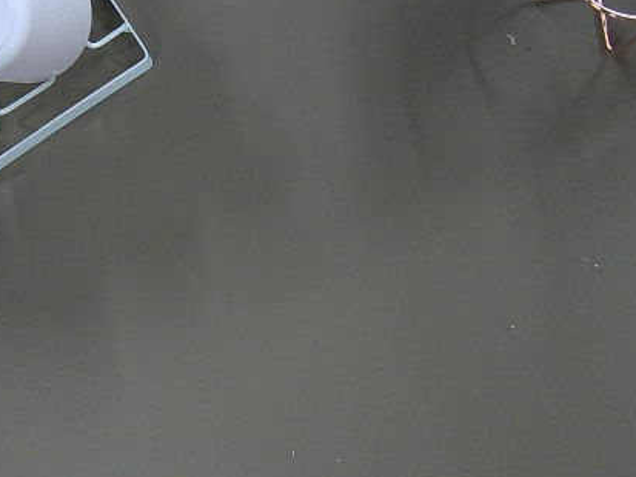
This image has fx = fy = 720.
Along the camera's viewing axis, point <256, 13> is 453 mm out.
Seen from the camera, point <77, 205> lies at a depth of 440 mm.
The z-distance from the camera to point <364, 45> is 452 mm.
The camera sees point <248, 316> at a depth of 436 mm.
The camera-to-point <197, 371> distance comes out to 433 mm.
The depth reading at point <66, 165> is 443 mm.
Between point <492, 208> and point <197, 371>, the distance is 204 mm.
